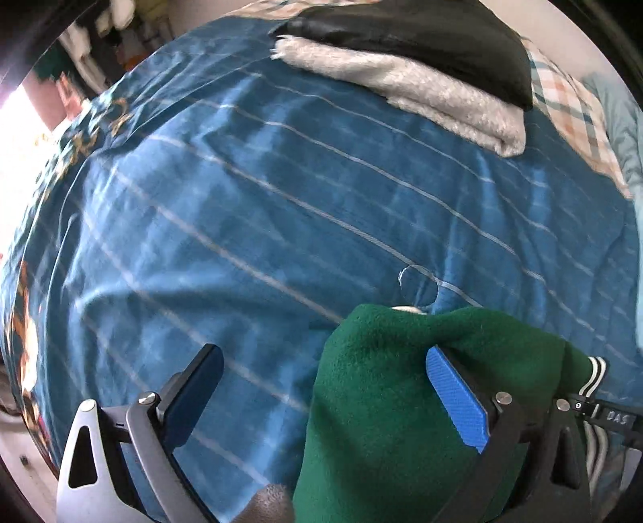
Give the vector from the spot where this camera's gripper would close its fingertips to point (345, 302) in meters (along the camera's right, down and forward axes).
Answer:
(0.015, -0.016, 0.029)

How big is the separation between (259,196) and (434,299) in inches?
5.98

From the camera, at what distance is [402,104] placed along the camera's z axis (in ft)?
0.71

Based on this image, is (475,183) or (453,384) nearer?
(453,384)

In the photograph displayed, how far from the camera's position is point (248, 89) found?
21.1 cm

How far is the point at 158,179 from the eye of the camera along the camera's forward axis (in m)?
0.18

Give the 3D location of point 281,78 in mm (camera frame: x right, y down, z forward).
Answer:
(-49, -225, 217)

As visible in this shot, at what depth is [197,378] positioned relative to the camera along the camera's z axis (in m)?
0.08

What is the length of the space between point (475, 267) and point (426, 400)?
4.57 inches

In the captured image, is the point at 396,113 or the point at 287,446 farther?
the point at 396,113

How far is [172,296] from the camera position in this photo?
6.10 inches

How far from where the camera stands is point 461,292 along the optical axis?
0.16 m

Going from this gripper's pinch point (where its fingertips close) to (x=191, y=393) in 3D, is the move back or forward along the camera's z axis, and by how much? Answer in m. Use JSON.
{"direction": "back", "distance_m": 0.055}

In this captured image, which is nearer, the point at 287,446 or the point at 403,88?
the point at 287,446

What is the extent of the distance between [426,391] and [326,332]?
0.237ft

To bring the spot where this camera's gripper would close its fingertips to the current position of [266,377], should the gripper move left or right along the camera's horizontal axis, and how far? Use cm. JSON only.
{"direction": "left", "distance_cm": 3.6}

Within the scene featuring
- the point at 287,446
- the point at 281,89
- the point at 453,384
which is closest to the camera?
the point at 453,384

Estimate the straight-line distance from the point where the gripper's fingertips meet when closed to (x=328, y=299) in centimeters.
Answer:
3.4

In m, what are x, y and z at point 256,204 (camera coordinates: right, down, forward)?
(-0.051, -0.052, 0.177)

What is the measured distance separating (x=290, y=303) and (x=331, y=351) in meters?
0.04

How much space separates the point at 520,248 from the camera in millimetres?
176

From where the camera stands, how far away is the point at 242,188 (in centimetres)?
18.1

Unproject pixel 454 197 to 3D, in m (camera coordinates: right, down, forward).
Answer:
(0.117, -0.067, 0.189)

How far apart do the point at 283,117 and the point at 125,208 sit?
0.18 meters

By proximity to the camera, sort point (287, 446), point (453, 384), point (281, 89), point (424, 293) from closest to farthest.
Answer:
point (453, 384), point (287, 446), point (424, 293), point (281, 89)

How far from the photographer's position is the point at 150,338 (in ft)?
0.48

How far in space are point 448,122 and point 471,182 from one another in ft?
0.28
